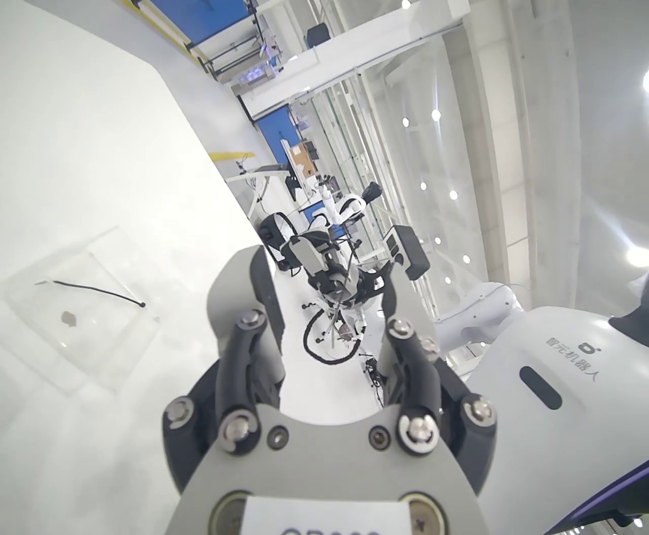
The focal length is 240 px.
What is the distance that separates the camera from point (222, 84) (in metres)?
4.132

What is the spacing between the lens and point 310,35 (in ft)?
13.574

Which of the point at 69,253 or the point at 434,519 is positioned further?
the point at 69,253

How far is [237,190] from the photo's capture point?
8.934ft

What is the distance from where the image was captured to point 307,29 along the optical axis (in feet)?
14.385

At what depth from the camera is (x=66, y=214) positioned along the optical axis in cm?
21.7

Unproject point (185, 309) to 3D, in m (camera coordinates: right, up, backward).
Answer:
(-0.195, -0.057, -0.321)

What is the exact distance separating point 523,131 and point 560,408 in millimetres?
4842

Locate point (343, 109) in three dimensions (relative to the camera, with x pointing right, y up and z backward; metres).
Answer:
(0.318, 3.642, -5.478)

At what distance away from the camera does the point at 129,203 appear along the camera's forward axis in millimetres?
305

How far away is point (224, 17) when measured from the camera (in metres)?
2.858

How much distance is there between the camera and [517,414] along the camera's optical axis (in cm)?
32.8

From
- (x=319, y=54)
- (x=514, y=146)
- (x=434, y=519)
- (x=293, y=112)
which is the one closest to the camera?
(x=434, y=519)

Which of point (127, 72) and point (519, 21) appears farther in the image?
point (519, 21)

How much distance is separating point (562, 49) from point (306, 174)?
3.316m

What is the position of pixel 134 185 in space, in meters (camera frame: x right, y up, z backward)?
(-0.274, 0.116, -0.327)

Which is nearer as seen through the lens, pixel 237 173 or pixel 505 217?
pixel 237 173

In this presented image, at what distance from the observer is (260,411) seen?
0.062 metres

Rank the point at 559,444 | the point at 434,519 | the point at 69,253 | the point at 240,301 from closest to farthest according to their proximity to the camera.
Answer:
the point at 434,519
the point at 240,301
the point at 69,253
the point at 559,444

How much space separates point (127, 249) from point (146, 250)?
2.8 centimetres

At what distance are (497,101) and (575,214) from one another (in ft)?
6.771

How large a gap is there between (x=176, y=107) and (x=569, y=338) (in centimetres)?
90.1

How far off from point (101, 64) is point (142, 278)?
14.55 inches
